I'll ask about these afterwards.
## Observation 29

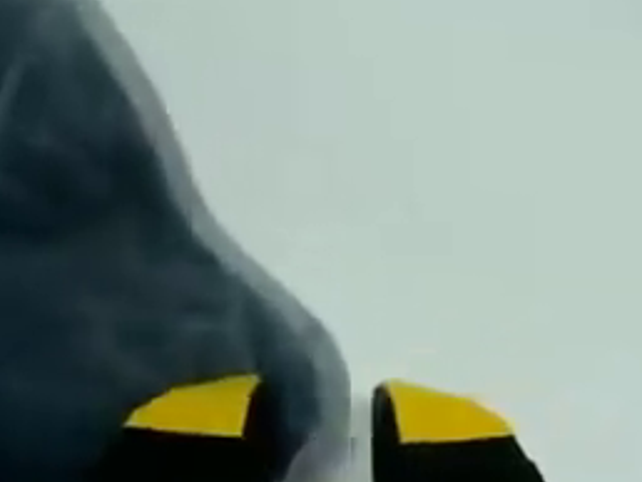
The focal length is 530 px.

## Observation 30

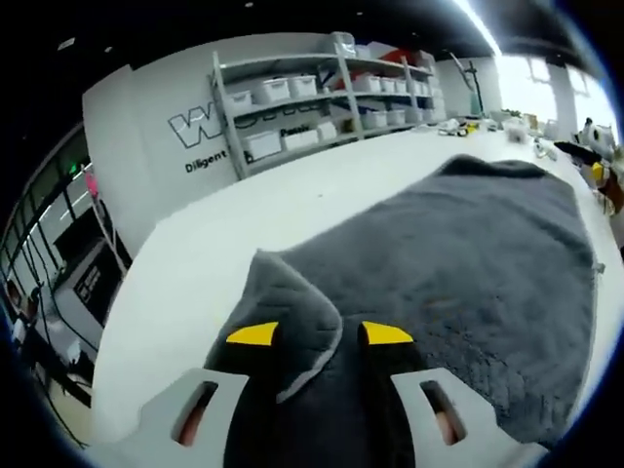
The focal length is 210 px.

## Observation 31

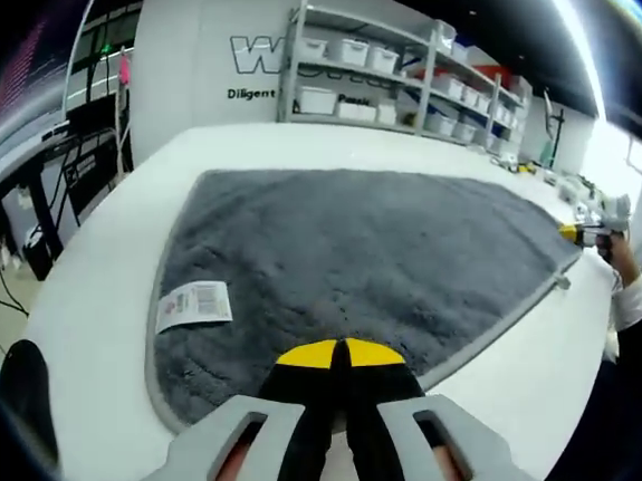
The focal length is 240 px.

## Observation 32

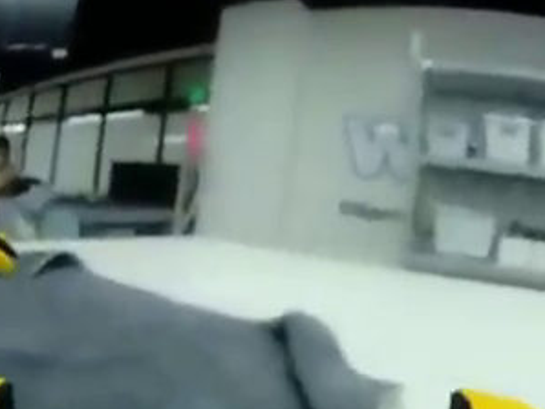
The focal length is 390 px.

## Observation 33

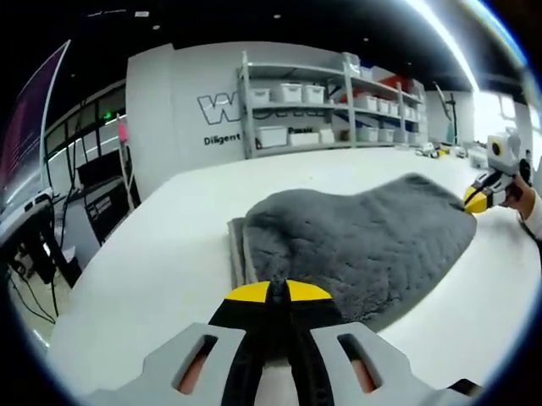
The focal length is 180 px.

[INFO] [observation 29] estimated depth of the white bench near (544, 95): 22.3 cm
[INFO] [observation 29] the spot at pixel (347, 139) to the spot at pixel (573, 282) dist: 9.4 cm
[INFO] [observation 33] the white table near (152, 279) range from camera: 15.0 cm
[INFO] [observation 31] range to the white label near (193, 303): 13.0 cm
